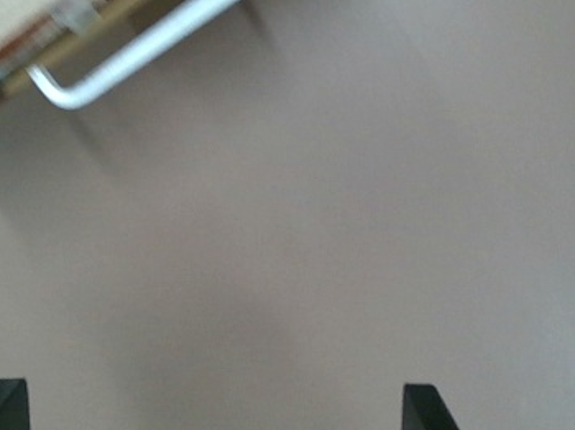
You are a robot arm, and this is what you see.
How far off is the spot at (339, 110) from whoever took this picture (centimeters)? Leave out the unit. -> 50.8
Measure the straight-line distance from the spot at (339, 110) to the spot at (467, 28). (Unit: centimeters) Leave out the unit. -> 11.9
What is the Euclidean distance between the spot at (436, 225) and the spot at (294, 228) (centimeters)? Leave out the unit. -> 11.5
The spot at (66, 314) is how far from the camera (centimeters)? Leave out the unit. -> 54.2
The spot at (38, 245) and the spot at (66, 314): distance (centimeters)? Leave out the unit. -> 6.4
